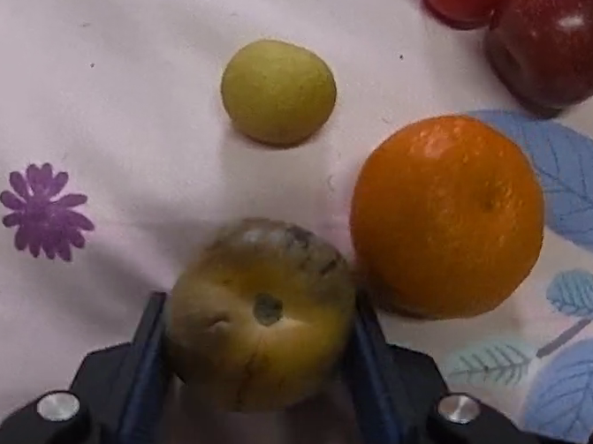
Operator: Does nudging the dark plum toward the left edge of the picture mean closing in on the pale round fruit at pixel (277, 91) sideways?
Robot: yes
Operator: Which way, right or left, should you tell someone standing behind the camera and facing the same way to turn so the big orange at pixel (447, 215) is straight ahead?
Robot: right
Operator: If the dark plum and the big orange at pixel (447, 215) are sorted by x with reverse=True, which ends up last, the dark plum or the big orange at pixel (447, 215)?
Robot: the big orange
